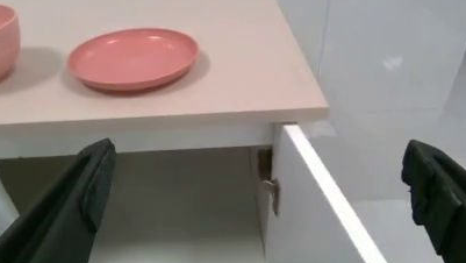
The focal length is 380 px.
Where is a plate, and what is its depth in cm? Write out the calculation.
Pixel: (135, 59)
Opposite edges: (67, 66), (197, 53)
Size in pixels = sqrt((197 - 67)**2 + (66 - 53)**2) = 131 px
Physical size ~ 16.6 cm
Depth = focal length * physical size / size in pixels = 380 * 16.6 / 131 = 48.2 cm
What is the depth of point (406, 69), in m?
1.064
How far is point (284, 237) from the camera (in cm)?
50.3
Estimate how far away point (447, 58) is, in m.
1.044
